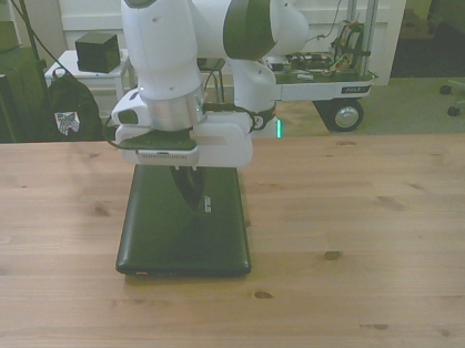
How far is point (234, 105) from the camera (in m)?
0.567
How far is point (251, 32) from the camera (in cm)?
52.9
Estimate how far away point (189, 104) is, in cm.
55.3
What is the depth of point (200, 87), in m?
0.559
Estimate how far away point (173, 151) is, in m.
0.622
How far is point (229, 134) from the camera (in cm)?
57.8
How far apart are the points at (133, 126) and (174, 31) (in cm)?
15.8
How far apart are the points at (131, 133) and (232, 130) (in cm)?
15.2
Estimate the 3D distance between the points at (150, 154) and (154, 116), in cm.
9.0
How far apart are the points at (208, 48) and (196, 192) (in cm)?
22.1
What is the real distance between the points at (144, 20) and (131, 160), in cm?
23.3
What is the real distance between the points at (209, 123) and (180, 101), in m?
0.056
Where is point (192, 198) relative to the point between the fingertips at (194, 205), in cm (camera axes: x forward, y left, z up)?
-2.4, 0.4, 1.2
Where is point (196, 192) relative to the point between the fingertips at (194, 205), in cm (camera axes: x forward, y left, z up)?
-3.6, -0.3, 2.4
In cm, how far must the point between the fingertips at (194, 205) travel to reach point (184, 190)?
4.5
